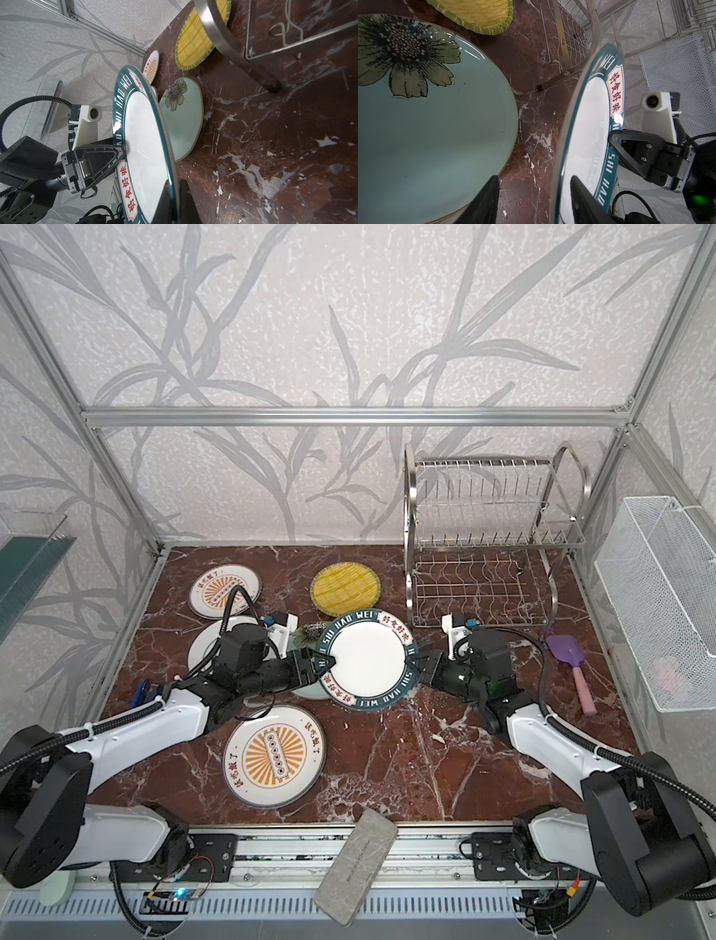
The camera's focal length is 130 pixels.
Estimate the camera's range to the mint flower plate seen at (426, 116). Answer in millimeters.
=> roughly 139 millimeters
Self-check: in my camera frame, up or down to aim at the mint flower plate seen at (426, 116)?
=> up
